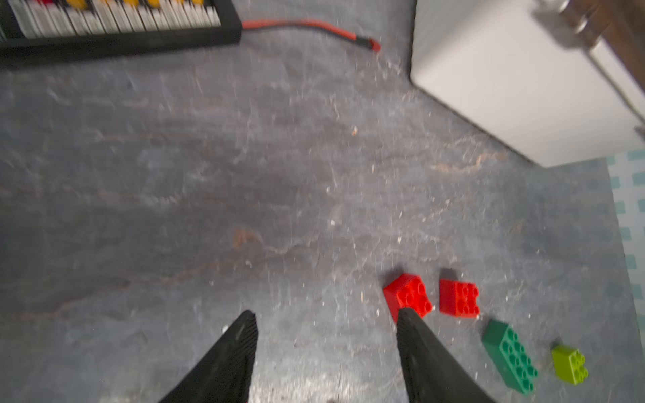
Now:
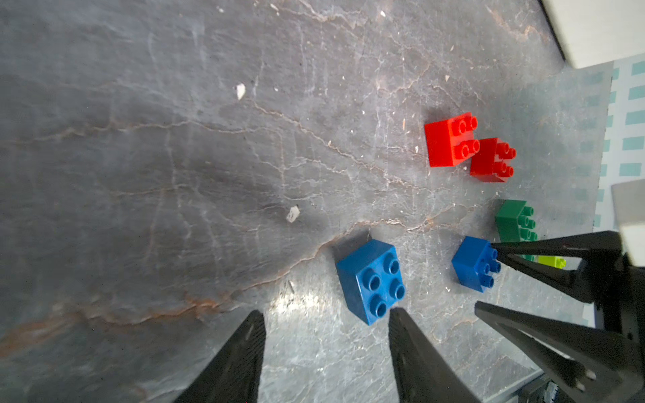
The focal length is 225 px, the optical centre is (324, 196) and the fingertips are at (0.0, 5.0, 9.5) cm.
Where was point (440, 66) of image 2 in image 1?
[391, 234]
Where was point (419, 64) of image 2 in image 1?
[370, 243]
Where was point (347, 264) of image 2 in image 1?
out of view
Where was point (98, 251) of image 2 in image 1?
out of view
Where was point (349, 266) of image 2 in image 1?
out of view
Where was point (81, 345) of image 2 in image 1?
out of view
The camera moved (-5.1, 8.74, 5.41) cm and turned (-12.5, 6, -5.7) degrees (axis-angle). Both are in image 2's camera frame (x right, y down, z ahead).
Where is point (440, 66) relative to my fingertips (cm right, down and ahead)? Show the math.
Match in image 1: (391, 234)
Lens distortion: small, but non-square pixels can throw off triangulation
Depth ≈ 17.8 cm
Right of the camera ≈ 9.2 cm
Down from the camera ≈ -9.6 cm
From the fingertips = (right, down, depth) − fingertips = (9.2, -9.6, 17.8) − (0.0, 5.0, 9.5) = (9.2, -14.6, 8.3) cm
Is that point where the fingertips would close? no
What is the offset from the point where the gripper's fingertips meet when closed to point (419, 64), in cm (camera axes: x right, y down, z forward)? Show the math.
Match in image 1: (370, 243)
Lens distortion: small, but non-square pixels can throw off triangulation
Depth ≈ 16.5 cm
Right of the camera ≈ 6.9 cm
Down from the camera ≈ -9.0 cm
From the fingertips = (right, down, depth) − fingertips = (6.9, -9.0, 16.5) − (0.0, 5.0, 9.5) = (6.9, -14.0, 7.0) cm
Is that point where the fingertips would close? no
